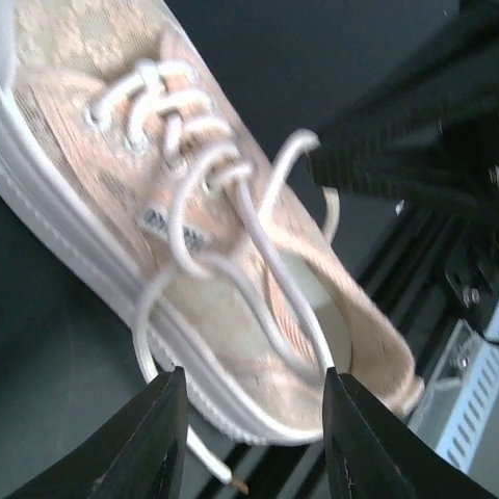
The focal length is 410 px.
1. State whether the fingertips appear to the right or left of the sole located at [0, 142] in the image.
Right.
2. The sole located at [0, 142] is the goal: which vertical direction on screen gets the brown-tipped aglet located at [236, 482] there?
Up.
3. Looking at this image, is the shoe located at [90, 111] placed to the right or the left of the brown-tipped aglet located at [236, 482]?
Left.
